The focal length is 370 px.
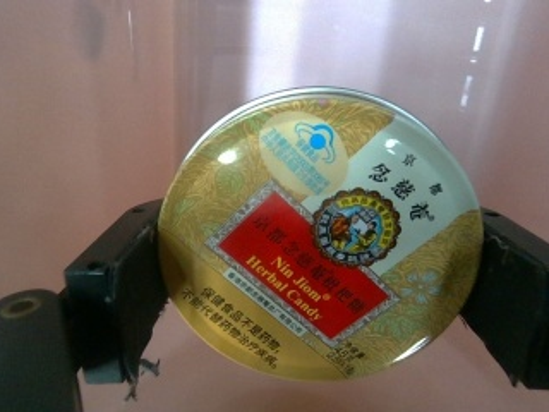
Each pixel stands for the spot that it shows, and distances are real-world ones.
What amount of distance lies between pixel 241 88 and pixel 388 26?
6.9 cm

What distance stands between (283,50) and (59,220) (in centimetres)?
15.2

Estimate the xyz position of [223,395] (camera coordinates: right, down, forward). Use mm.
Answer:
(-32, 121, 236)

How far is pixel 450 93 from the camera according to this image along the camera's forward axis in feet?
0.538

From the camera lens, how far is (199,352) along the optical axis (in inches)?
8.88

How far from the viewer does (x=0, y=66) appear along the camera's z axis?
0.585ft

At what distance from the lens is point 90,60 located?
0.571 feet

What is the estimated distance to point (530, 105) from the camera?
163mm

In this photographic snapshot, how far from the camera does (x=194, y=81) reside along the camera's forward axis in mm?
173

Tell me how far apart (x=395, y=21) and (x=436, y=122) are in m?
0.047

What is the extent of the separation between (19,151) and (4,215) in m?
0.041

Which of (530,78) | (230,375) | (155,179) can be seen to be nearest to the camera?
(530,78)

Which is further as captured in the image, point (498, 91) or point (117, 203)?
point (117, 203)

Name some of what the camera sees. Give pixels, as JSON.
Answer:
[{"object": "candy tin", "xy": [319, 232]}]

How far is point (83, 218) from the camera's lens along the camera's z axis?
8.02 inches

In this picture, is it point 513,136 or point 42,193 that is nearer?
point 513,136

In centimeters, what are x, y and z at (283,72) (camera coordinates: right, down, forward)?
(0.4, -6.0, 16.7)

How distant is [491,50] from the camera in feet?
0.515
